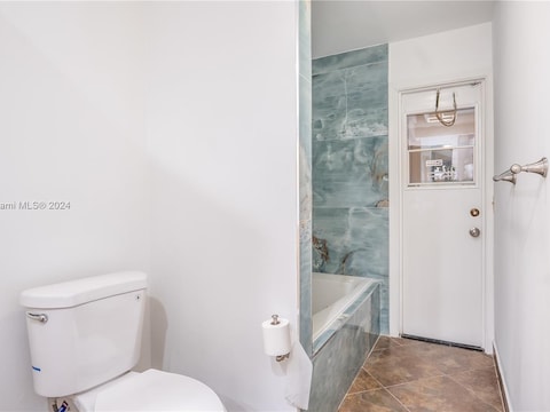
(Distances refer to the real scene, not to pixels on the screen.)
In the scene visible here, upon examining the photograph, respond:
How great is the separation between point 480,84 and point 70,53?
8.28 ft

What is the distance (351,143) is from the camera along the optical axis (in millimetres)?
2709

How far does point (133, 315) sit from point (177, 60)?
1.19m

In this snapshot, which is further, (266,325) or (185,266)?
(185,266)

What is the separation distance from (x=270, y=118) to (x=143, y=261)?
98cm

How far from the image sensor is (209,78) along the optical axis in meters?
1.54

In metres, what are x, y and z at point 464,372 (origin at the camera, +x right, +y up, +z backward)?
(1.21, -1.06, -2.04)

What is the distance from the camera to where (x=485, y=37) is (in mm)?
2260

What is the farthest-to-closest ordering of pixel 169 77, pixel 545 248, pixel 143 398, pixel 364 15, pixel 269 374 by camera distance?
pixel 364 15, pixel 169 77, pixel 269 374, pixel 143 398, pixel 545 248

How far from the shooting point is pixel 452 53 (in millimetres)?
2364

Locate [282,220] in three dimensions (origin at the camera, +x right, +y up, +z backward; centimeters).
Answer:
(3, -6, -137)

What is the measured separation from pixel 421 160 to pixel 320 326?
1600 millimetres

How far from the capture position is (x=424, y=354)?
230 centimetres

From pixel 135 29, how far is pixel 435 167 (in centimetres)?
219

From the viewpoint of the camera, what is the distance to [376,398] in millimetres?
1800

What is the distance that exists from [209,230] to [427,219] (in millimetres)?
1770

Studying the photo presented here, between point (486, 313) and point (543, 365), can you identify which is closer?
point (543, 365)

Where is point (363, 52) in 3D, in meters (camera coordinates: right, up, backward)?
(0.73, 1.26, -2.67)

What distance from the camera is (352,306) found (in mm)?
1997

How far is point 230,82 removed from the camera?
4.87ft

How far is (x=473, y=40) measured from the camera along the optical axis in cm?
229

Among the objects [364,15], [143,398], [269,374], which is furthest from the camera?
[364,15]

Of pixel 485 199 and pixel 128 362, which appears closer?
pixel 128 362
